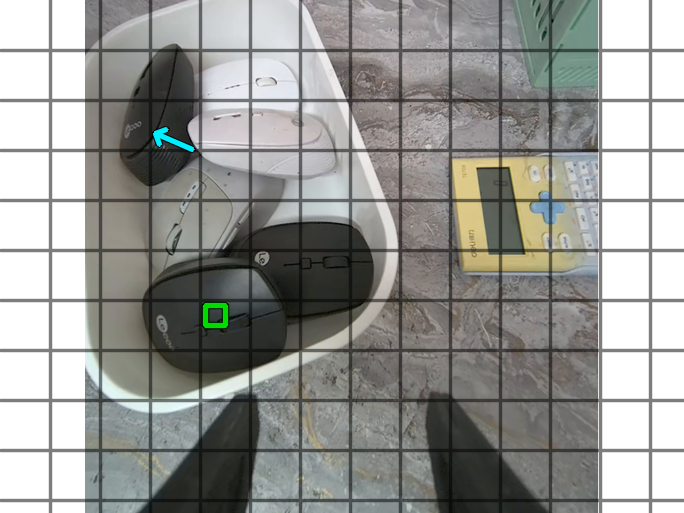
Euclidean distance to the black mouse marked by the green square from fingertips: 0.106 meters
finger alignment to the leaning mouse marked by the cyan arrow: left 0.125 meters, then up 0.037 meters
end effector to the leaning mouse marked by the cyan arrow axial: 0.156 meters
